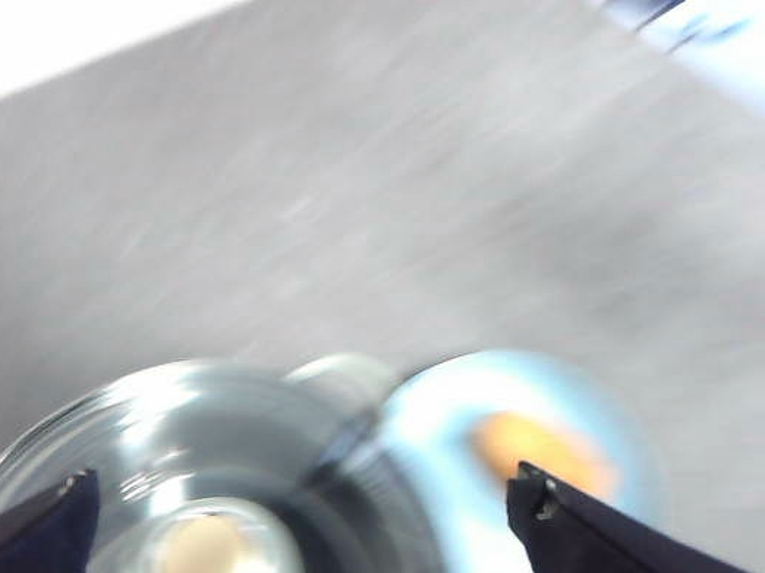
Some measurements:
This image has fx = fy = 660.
Query: Teleop check — nudging the hand 21 inches forward, would it still be short of the potato near column 541, row 447?
Result: nope
Query: Determine whether the lid near column 195, row 456 is within 7 inches of the end-effector fingertips.
Result: nope
Query: Fingertips to the plate near column 443, row 441: how far in inches?
Result: 15.9 inches
Query: left or right to line up w/ the potato near column 541, row 447?
Result: right
